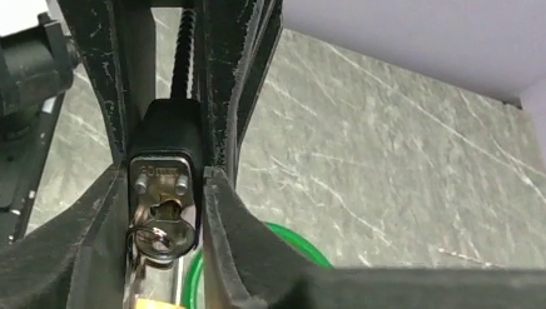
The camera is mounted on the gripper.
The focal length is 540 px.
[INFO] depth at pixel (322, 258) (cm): 62
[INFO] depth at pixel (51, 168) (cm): 53
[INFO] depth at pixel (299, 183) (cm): 66
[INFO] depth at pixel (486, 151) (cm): 85
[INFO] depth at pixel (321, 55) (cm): 78
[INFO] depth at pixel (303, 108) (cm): 72
